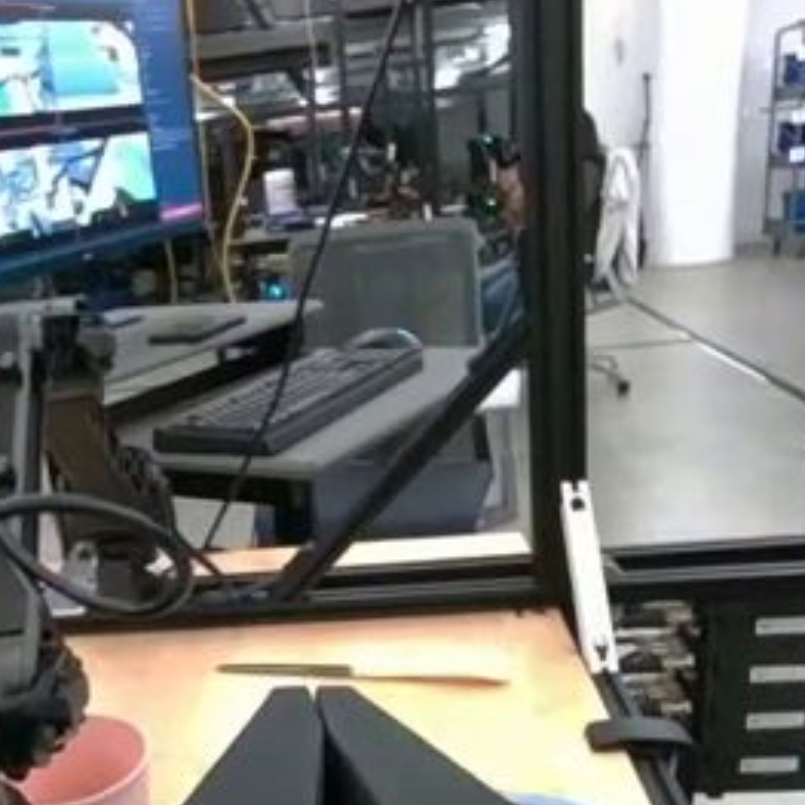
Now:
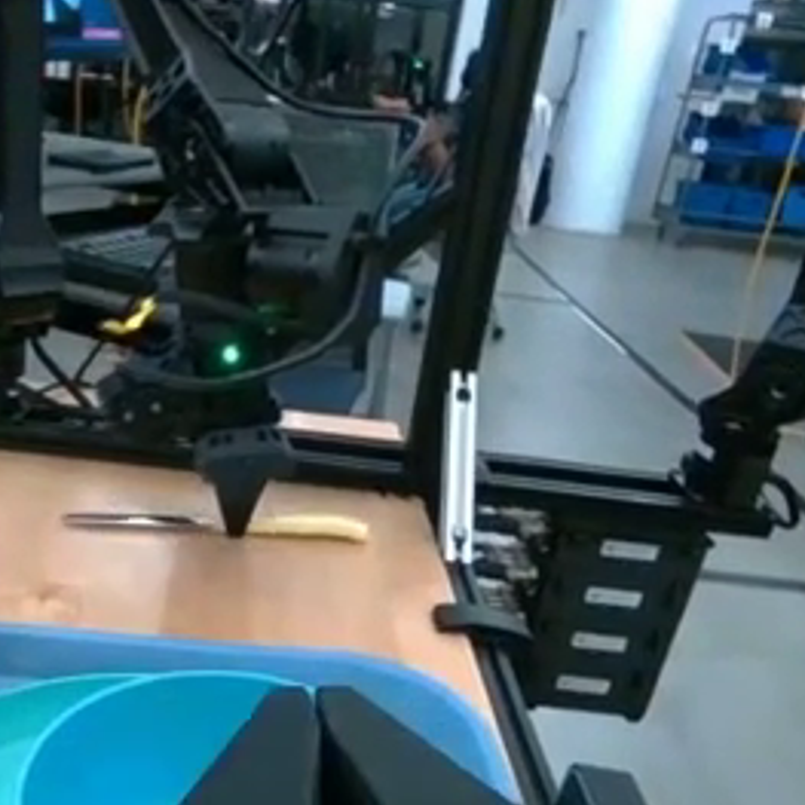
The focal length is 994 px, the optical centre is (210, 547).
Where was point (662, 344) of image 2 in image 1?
[803, 362]
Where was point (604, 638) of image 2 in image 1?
[780, 715]
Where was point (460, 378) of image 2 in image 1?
[571, 488]
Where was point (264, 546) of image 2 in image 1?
[411, 693]
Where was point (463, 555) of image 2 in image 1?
[609, 663]
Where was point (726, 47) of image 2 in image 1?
[803, 53]
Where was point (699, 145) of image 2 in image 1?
[797, 153]
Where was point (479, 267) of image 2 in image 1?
[565, 369]
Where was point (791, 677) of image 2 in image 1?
out of view
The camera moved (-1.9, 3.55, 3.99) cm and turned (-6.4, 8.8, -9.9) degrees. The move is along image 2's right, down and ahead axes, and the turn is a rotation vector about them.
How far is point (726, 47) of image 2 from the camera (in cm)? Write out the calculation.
Same point in image 1: (803, 53)
Lens distortion: too large to triangulate
Depth: about 592.6 cm
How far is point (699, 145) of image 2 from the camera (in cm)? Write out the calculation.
Same point in image 1: (797, 153)
Lens distortion: small
With the camera's turn undone = (797, 153) rotated by (6.4, -8.8, 9.9) degrees = (692, 149)
Disparity in x = 692 - 699 = -7 px, too small to triangulate
Depth: about 616.7 cm
